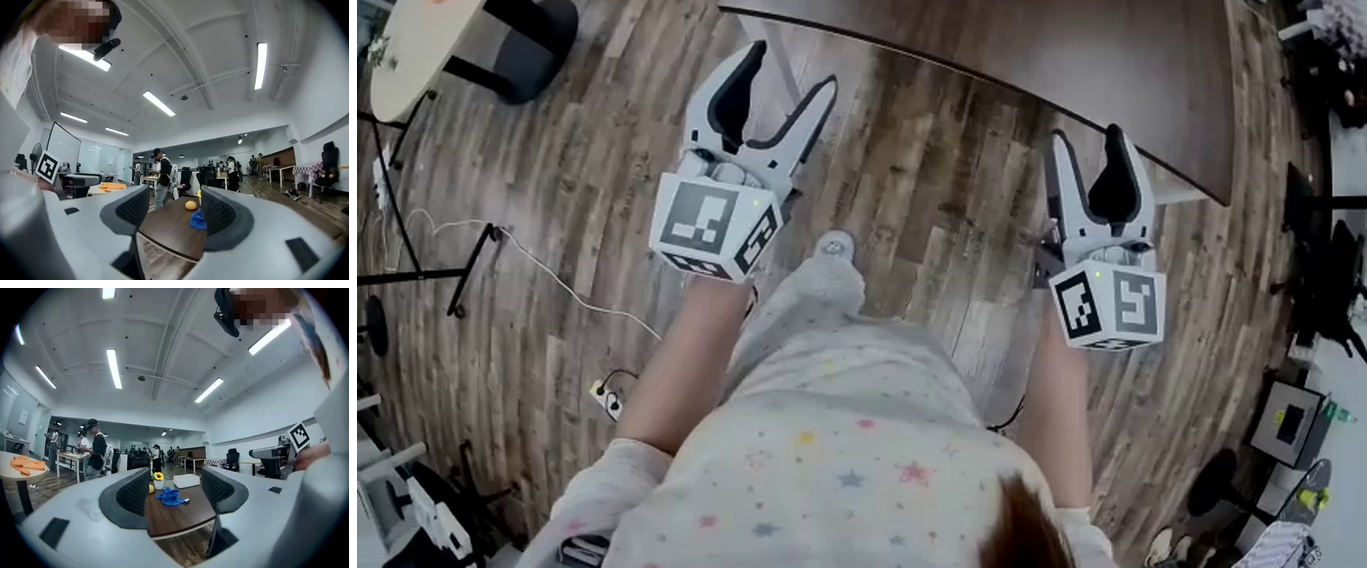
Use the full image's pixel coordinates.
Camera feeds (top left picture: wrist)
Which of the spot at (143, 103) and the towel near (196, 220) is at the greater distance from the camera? It would be the spot at (143, 103).
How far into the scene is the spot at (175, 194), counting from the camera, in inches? Depth: 65.0 in.
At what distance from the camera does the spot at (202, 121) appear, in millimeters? That's 3383 mm.
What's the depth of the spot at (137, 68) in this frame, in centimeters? Looks like 195.3 cm.
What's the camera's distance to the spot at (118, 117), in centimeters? Its depth is about 402.9 cm.
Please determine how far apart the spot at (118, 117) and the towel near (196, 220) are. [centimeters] ~499.7 cm
